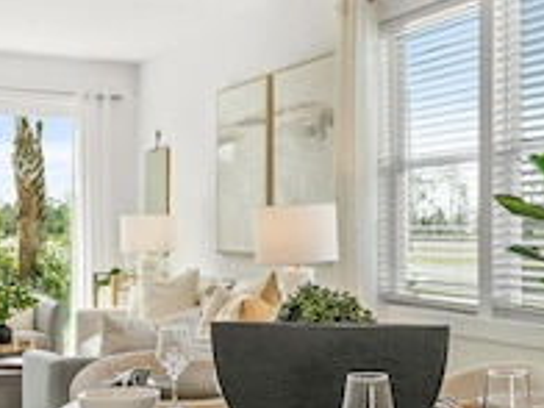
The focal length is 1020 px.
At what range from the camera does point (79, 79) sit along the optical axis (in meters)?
9.30

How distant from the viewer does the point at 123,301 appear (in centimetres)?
829

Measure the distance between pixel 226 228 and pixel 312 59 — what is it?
1650 millimetres

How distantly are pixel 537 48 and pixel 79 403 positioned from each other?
298cm

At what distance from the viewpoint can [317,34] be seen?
6.12 m

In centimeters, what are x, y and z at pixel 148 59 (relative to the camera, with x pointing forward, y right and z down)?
(919, -101, -121)

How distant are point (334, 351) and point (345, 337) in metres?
0.03

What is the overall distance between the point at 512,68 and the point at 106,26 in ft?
13.5

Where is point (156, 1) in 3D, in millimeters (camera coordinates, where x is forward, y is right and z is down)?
(7009, -713, -1293)

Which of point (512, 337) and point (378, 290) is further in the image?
point (378, 290)

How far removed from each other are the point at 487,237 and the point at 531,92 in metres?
0.68

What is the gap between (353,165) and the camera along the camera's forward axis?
5319mm

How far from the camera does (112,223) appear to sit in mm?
9338

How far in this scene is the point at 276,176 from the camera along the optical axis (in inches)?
257

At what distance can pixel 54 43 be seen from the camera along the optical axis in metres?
8.58

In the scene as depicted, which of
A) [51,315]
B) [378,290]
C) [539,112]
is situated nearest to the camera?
[539,112]

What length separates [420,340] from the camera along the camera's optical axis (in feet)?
5.24

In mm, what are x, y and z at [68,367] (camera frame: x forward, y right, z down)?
(3739, -714, 588)

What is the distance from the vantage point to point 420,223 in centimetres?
513

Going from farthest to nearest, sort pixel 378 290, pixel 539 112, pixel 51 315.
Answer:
pixel 51 315, pixel 378 290, pixel 539 112

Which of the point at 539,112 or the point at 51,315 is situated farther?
the point at 51,315

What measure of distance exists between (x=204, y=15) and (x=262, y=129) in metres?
1.10

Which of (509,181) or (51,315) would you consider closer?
(509,181)
